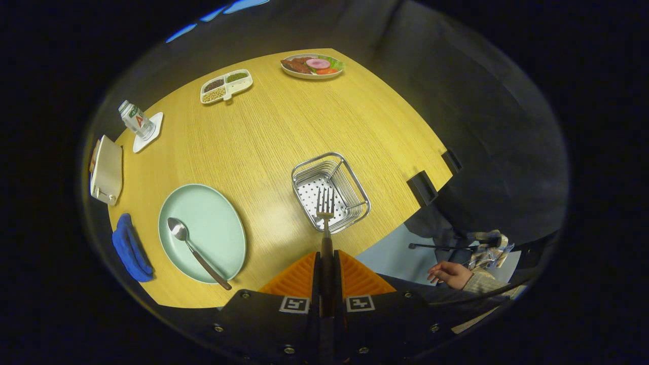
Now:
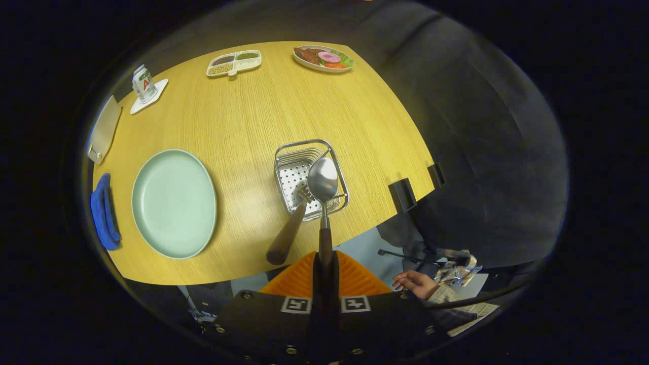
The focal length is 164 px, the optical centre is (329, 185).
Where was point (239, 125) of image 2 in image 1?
[248, 149]
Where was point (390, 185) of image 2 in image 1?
[408, 181]
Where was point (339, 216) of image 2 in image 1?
[365, 221]
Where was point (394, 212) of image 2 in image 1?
[417, 206]
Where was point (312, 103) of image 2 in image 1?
[313, 113]
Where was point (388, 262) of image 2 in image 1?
[420, 255]
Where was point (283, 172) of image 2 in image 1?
[301, 189]
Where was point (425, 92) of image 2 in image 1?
[420, 80]
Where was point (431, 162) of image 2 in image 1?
[443, 149]
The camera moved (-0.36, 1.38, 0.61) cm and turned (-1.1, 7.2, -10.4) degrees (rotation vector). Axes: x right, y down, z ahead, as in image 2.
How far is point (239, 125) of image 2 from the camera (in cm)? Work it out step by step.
In image 1: (248, 149)
Lens distortion: too large to triangulate
Estimated depth ≈ 27.1 cm
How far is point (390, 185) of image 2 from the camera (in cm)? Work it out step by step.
In image 1: (408, 181)
Lens distortion: too large to triangulate
Estimated depth ≈ 35.4 cm
